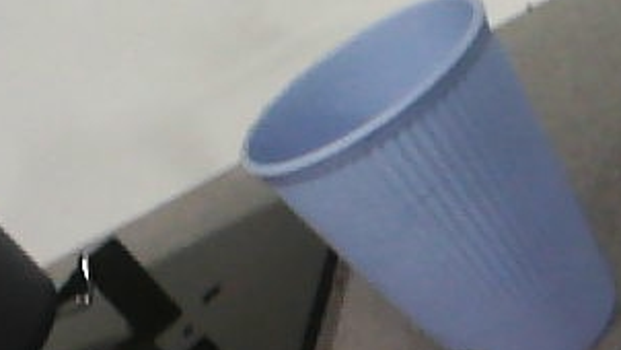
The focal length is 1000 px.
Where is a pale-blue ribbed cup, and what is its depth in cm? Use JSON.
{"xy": [404, 145], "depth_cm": 25.5}
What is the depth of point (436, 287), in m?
0.284
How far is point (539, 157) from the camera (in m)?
0.285
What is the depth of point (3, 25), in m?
0.599
